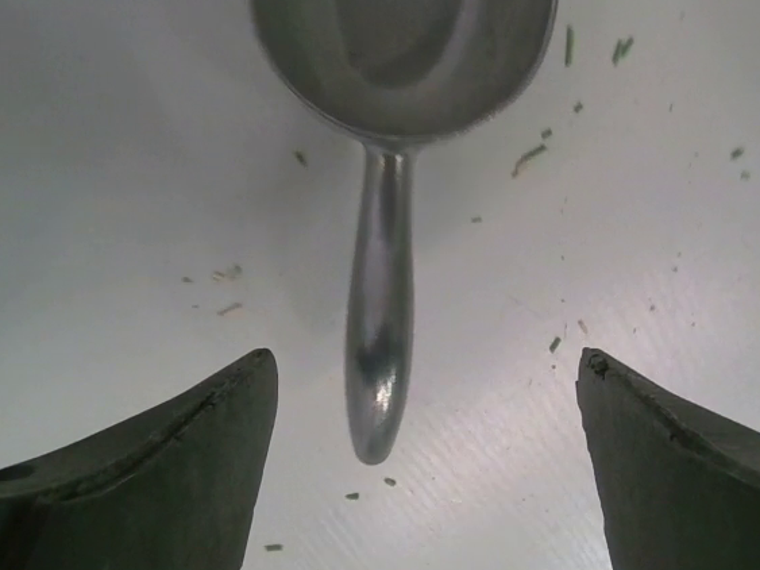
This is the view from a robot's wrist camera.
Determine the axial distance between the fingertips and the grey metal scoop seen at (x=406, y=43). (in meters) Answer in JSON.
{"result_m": 0.095}

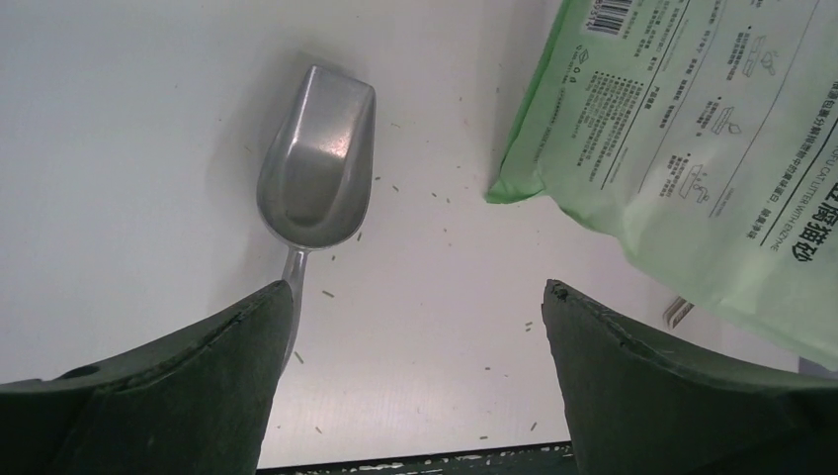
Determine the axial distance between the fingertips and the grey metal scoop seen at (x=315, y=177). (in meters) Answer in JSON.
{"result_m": 0.177}

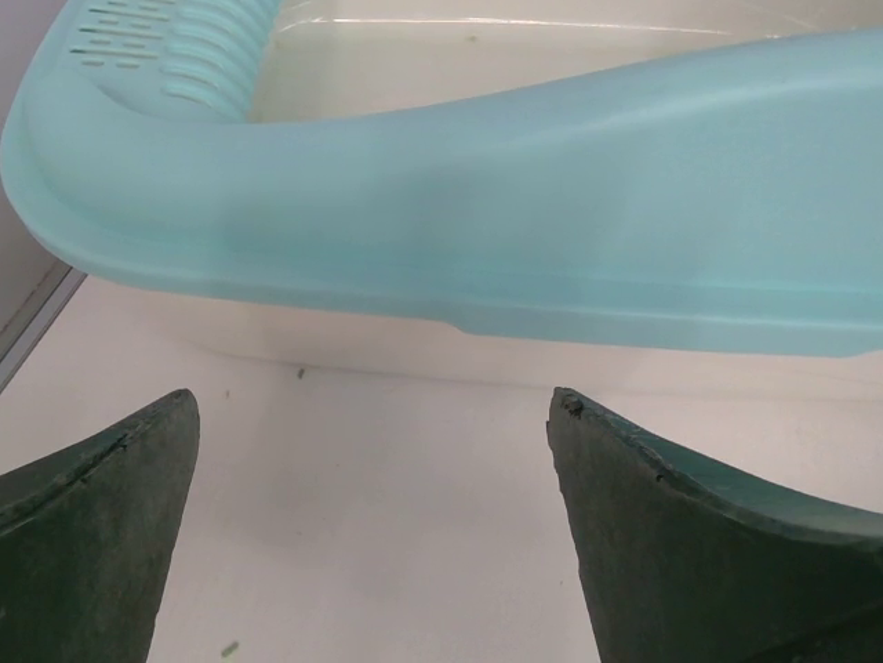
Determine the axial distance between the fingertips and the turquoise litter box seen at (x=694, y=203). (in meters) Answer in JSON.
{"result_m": 0.043}

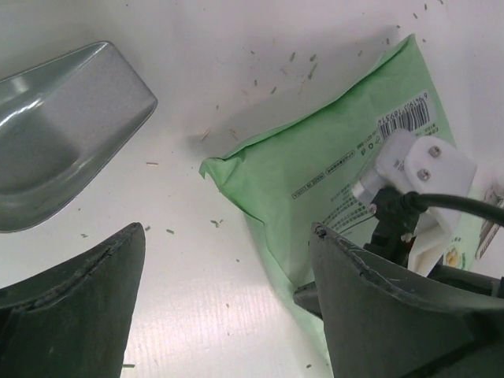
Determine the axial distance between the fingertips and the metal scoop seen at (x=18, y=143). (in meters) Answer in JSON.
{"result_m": 0.083}

